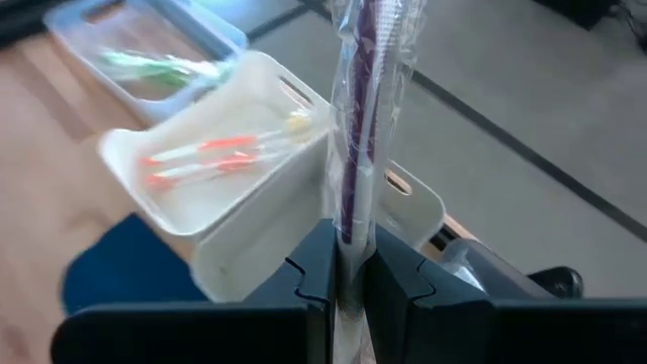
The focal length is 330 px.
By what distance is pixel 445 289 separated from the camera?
0.062 meters

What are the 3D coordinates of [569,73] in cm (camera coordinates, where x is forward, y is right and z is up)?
(182.7, 139.1, 59.2)

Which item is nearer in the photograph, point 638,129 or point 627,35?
point 638,129

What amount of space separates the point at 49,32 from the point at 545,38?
2.368 meters

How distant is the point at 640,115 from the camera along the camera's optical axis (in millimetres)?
1709

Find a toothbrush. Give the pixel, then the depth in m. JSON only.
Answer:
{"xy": [363, 112], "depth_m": 0.085}

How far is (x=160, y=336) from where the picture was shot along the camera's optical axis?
0.113 feet

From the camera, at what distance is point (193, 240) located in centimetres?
27.0

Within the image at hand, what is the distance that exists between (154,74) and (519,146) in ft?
5.300

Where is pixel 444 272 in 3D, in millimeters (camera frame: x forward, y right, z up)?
(69, 26, -20)

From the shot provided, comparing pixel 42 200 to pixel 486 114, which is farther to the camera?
pixel 486 114

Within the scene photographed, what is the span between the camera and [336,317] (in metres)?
0.091

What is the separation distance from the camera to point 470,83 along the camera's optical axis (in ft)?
5.646

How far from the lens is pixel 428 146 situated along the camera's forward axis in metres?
1.508

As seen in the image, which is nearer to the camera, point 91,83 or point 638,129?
point 91,83

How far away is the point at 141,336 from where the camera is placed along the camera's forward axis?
0.034 metres

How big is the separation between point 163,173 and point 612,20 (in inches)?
112.86

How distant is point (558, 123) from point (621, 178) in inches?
14.25
